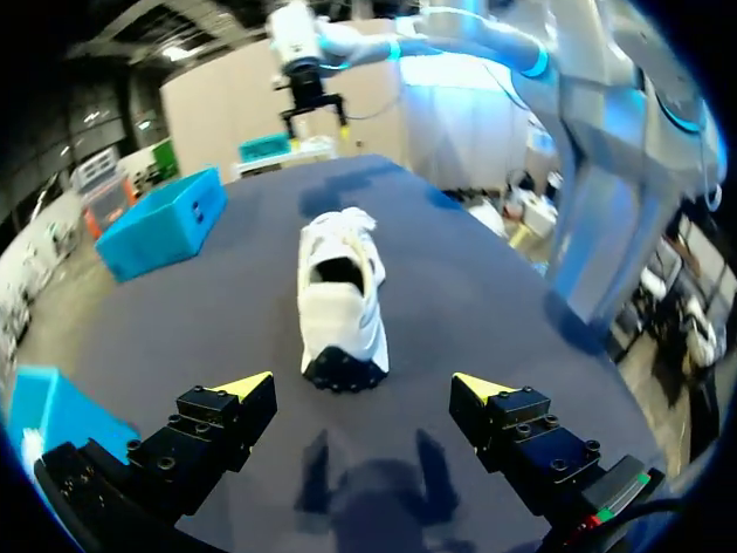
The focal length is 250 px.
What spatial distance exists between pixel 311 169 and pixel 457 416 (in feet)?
3.301

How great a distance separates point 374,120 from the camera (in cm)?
185.8

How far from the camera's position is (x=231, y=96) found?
1610mm

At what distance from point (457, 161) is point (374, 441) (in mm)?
2602

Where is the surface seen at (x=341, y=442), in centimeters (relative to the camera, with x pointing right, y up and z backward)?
(-2.5, -15.2, -19.0)

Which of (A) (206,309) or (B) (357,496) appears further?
(A) (206,309)

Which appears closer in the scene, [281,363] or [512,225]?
[281,363]

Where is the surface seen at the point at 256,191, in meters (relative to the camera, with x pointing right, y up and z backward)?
(-0.391, 0.301, -0.773)

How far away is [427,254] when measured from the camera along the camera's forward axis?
414 mm

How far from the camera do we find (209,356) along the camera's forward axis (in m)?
0.264

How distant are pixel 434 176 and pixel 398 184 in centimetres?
186.8

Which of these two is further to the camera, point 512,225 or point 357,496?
point 512,225

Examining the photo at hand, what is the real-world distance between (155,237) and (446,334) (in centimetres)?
60.5

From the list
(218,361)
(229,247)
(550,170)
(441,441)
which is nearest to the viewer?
(441,441)

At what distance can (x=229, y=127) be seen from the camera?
1807 millimetres

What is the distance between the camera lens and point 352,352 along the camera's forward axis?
0.637 ft

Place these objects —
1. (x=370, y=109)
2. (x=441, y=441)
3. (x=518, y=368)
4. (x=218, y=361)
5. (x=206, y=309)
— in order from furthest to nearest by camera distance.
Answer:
(x=370, y=109), (x=206, y=309), (x=218, y=361), (x=518, y=368), (x=441, y=441)

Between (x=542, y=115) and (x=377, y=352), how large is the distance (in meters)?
0.687

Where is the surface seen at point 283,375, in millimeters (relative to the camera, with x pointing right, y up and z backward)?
(-94, -110, -248)

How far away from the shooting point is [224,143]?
189.9 centimetres

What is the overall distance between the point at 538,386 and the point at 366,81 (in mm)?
2269

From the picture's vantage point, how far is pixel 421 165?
2213mm

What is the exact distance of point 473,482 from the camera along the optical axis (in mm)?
147
